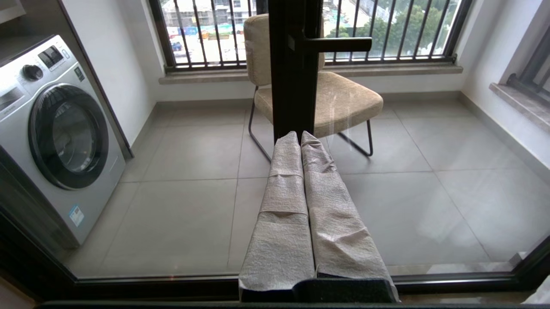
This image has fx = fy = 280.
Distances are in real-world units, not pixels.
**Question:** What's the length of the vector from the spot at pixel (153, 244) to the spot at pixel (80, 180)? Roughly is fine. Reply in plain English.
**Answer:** Around 0.5 meters, point to point.

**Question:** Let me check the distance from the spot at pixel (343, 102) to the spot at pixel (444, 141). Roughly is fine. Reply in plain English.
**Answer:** approx 0.8 meters

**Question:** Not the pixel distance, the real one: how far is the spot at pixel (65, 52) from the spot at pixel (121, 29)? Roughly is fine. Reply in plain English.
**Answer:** approx 0.6 meters

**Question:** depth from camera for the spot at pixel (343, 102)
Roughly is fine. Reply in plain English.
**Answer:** I'd estimate 1.5 meters.

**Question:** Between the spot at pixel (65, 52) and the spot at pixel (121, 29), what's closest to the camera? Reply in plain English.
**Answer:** The nearer one is the spot at pixel (65, 52).

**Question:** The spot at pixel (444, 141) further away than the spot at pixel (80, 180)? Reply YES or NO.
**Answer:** YES

